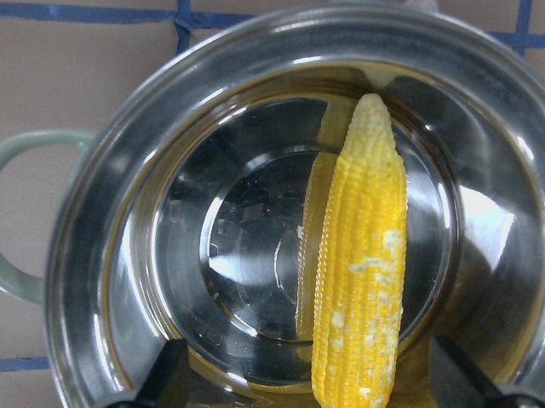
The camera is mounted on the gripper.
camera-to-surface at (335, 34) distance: 6.1 in
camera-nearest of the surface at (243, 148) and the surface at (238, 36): The surface at (238, 36)
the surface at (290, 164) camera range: 10.1 in
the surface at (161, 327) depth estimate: 8.8 in
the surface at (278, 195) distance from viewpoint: 10.2 in
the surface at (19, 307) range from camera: 11.2 in
